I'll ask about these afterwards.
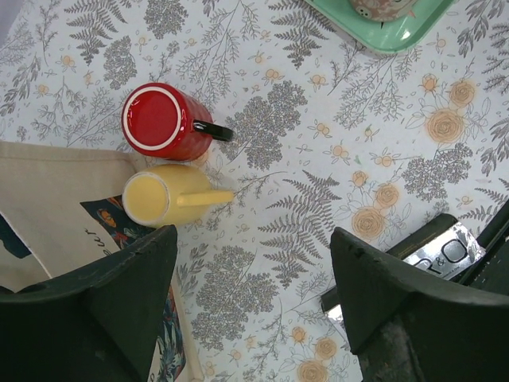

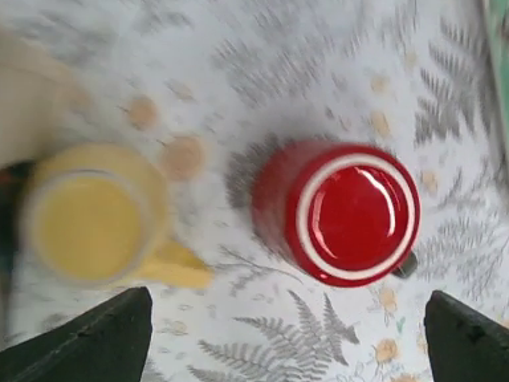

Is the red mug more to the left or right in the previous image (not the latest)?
Left
